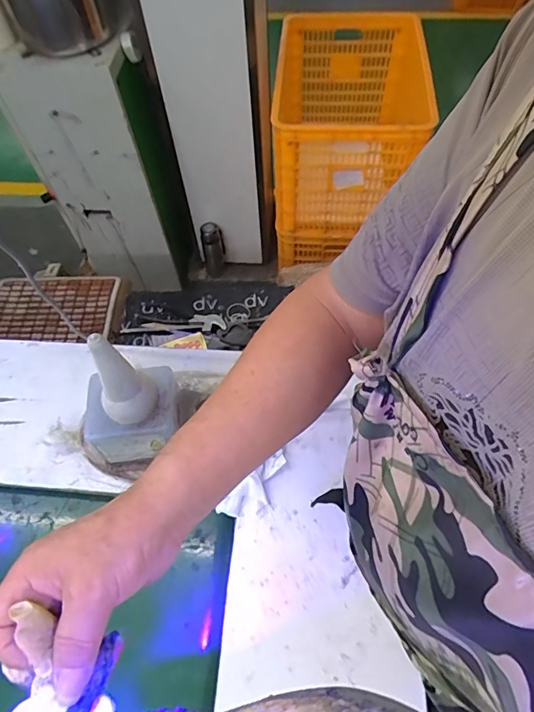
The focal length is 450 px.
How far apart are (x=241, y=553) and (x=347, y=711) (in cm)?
42.8

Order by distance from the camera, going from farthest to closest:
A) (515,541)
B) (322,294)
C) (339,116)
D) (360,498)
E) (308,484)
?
(339,116) → (308,484) → (322,294) → (360,498) → (515,541)

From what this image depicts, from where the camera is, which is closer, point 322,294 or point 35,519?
point 322,294

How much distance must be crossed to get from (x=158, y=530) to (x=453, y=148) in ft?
0.985

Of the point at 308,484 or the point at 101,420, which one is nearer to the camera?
the point at 101,420

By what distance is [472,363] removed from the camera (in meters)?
0.221

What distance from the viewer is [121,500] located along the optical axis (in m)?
0.302

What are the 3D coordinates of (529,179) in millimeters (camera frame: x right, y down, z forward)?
(118, -80, 203)

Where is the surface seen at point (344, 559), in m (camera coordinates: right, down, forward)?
(0.104, 0.272, 0.604)

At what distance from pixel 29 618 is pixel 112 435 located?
0.329 m

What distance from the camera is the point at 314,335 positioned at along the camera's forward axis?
1.258 feet

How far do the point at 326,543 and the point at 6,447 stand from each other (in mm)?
513

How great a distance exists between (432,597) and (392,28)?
1.669 meters

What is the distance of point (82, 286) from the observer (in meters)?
1.144

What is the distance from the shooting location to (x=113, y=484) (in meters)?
0.679

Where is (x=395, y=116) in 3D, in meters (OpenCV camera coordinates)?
(0.446, -0.828, 1.560)

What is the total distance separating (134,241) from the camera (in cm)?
150.0

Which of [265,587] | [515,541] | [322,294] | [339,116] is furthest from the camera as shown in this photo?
[339,116]

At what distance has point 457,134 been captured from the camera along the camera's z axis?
0.876 ft

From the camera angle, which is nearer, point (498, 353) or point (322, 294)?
point (498, 353)

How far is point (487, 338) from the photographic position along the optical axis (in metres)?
0.211

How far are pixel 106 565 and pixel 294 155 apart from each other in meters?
1.134

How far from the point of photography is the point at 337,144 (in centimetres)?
116.1
